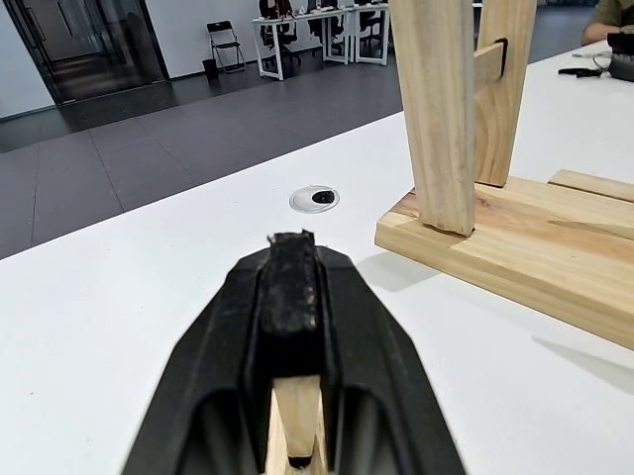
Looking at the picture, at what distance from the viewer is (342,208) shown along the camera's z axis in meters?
0.321

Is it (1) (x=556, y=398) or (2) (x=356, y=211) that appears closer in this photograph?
(1) (x=556, y=398)

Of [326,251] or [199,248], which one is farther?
[199,248]

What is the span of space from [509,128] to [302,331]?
0.285 m

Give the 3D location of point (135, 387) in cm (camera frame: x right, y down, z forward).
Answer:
(-11.0, 8.5, 18.5)

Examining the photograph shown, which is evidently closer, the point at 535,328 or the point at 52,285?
the point at 535,328

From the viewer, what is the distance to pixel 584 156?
351 millimetres

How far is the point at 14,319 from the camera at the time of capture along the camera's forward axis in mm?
238

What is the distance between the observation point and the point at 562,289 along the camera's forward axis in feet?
0.601

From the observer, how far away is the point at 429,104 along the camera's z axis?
17.8cm

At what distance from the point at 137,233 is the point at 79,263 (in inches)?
2.27

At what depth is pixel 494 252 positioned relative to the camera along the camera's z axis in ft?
0.690

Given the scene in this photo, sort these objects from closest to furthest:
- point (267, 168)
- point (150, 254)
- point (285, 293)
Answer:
point (285, 293), point (150, 254), point (267, 168)

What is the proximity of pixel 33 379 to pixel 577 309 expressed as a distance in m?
0.349

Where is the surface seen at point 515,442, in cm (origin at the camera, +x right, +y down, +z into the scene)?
(9.6, 9.2, 14.2)

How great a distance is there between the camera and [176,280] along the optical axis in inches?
10.05

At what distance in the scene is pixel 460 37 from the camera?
151 mm

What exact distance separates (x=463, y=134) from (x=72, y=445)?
0.284 meters

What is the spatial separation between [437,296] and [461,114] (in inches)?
4.69

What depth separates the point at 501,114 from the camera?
25.1 centimetres

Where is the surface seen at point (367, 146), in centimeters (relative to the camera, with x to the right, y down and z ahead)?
(7.8, -15.0, 44.0)

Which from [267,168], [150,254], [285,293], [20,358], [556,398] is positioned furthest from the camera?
[267,168]

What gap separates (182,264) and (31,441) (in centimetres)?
14.8
